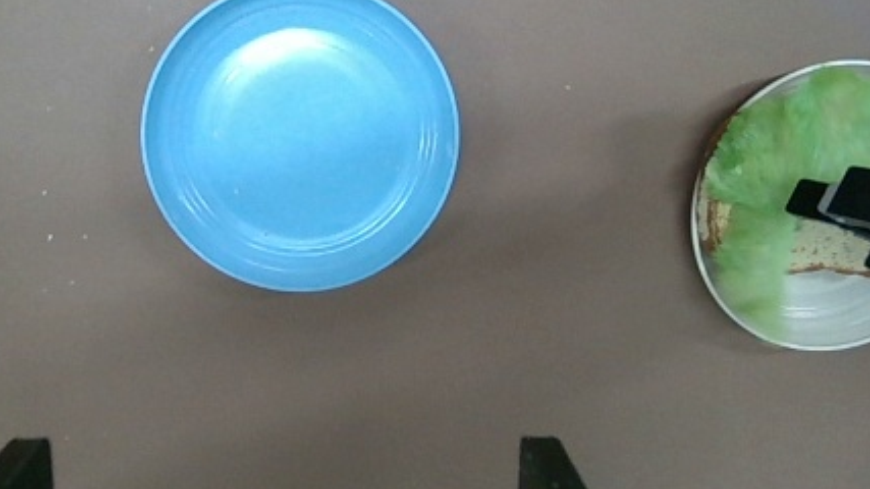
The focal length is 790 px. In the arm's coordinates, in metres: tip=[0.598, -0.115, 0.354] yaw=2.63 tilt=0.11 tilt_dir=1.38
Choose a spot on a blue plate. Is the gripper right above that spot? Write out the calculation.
Blue plate: at (302, 111)
Spot straight below the gripper: (304, 149)
Offset right in the picture ≈ 0.000 m
Offset up in the picture ≈ 0.024 m
Picture right, in the arm's axes = (cos(yaw), sin(yaw)) = (cos(2.63), sin(2.63)) = (-0.872, 0.490)
Picture up, in the arm's axes = (-sin(yaw), cos(yaw)) = (-0.490, -0.872)
Move = offset right × picture right + offset up × picture up = 0.000 × (-0.872, 0.490) + 0.024 × (-0.490, -0.872) = (-0.012, -0.021) m
New position = tip + move = (0.598, -0.115) + (-0.012, -0.021) = (0.586, -0.136) m
Distance to move = √((-0.012)² + (-0.021)²) = 0.024 m
Lined up (within 0.02 m)? 0.024 ≥ 0.02, so no
